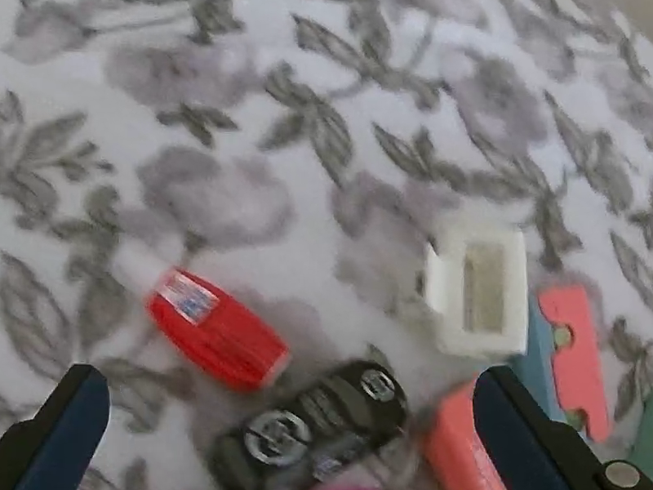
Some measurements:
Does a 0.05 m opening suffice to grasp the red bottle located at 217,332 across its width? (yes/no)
yes

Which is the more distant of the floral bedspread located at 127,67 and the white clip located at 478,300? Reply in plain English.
Of the floral bedspread located at 127,67 and the white clip located at 478,300, the one with the larger depth is the floral bedspread.

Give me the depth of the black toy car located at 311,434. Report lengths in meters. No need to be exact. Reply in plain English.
Measured from the camera, the black toy car located at 311,434 is 0.15 m away.

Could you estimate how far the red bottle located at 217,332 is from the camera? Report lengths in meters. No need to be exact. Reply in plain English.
Seen from the camera, the red bottle located at 217,332 lies at a depth of 0.17 m.

